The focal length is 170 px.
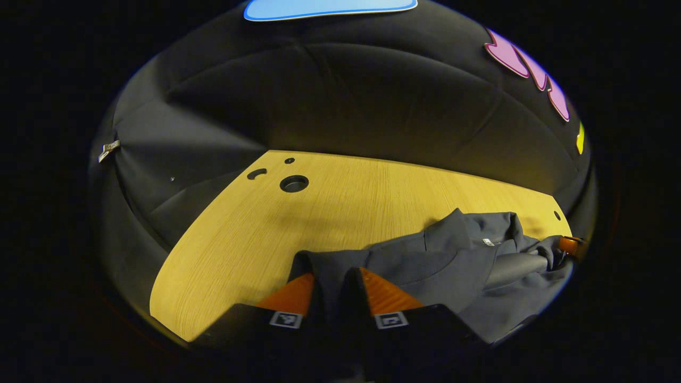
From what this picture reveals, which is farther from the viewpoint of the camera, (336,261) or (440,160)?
(440,160)

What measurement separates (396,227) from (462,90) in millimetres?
269

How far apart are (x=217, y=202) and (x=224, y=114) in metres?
0.215

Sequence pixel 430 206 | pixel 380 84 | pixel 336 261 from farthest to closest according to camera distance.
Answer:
pixel 430 206 > pixel 380 84 > pixel 336 261

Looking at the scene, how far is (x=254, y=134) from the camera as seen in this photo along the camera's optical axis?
1.072 feet

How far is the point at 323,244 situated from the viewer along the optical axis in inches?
8.11

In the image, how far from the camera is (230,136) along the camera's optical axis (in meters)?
0.324

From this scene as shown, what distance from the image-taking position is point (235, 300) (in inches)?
5.28

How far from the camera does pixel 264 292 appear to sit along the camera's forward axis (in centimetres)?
14.9

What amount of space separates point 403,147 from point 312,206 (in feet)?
0.689

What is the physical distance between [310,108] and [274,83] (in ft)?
0.282

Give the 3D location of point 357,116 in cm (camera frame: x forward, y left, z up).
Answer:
(25.8, -3.0, 15.3)

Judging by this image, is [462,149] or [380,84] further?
[462,149]

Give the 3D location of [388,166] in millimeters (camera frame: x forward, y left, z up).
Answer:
(336, -101, 68)

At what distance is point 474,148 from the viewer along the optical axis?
254 mm

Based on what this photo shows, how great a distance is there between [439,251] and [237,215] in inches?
11.83

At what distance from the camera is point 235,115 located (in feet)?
0.889

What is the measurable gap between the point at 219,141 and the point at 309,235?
344 mm

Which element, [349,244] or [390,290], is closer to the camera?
[390,290]

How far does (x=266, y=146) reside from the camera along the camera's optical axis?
1.187ft

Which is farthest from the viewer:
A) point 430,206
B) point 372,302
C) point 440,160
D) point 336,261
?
point 440,160

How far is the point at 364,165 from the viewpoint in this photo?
34.0 centimetres

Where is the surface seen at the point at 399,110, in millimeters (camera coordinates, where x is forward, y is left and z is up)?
(230, -96, 156)
